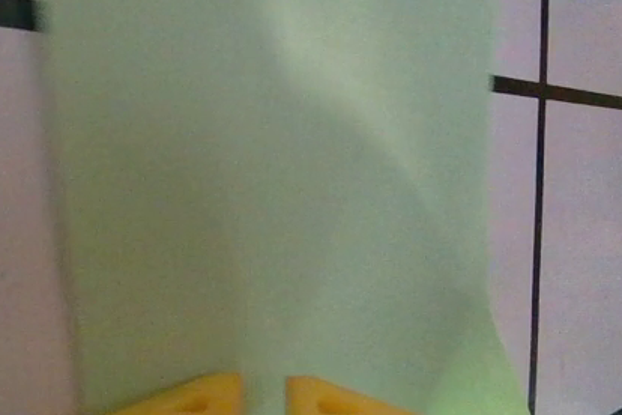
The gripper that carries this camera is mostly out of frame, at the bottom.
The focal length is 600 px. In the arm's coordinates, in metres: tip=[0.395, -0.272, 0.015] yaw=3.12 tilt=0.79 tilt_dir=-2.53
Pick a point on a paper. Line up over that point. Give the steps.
Paper: at (271, 26)
Spot straight below the gripper: (243, 395)
Gap right in the picture ≈ 0.005 m
Gap up in the picture ≈ 0.060 m
Picture right, in the arm's axes = (cos(yaw), sin(yaw)) = (cos(3.12), sin(3.12)) = (-1.000, 0.022)
Picture up, in the arm's axes = (-sin(yaw), cos(yaw)) = (-0.022, -1.000)
Move = gap right · picture right + gap up · picture up = 0.005 · (-1.000, 0.022) + 0.060 · (-0.022, -1.000) = (-0.006, -0.060) m
Target = tip + move = (0.395, -0.272) + (-0.006, -0.060) = (0.389, -0.332) m
Distance to move = √((-0.006)² + (-0.060)²) = 0.060 m
Lined up already (within 0.02 m)? 0.060 ≥ 0.02, so no
